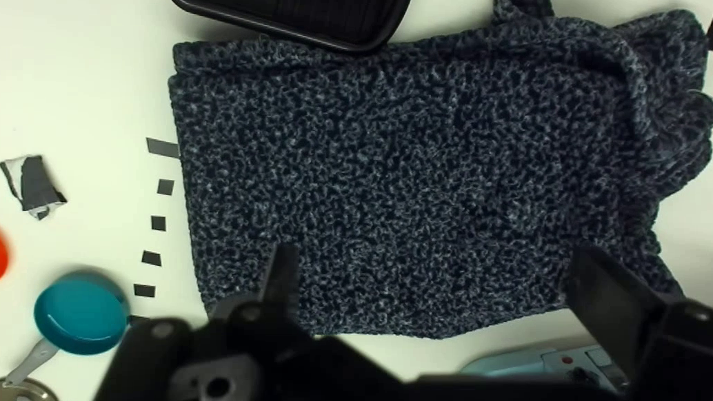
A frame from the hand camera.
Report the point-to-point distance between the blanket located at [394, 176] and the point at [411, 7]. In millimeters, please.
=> 187 mm.
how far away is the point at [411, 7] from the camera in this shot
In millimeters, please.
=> 559 mm.
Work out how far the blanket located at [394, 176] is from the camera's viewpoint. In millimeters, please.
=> 561 mm.
